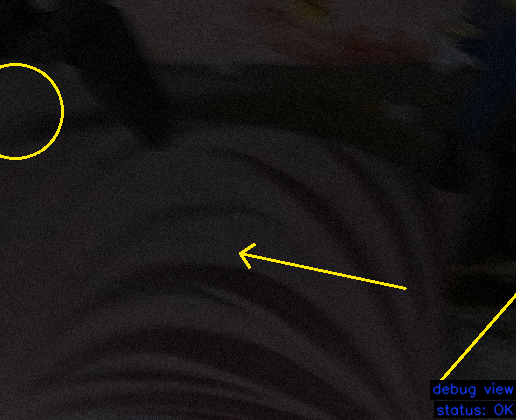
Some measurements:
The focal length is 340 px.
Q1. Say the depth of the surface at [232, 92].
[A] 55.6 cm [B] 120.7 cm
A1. B

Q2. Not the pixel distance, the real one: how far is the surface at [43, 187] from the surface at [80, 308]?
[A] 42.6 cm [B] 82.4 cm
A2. A

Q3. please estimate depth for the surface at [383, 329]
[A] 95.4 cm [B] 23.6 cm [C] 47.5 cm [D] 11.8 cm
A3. A

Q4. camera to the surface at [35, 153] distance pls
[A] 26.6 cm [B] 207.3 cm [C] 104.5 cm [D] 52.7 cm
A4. C

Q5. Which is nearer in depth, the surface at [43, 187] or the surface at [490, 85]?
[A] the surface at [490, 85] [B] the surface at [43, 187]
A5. A

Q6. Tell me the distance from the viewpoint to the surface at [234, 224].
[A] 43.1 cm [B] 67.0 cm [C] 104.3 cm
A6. C

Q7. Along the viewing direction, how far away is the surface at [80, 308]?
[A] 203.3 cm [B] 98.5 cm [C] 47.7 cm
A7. B

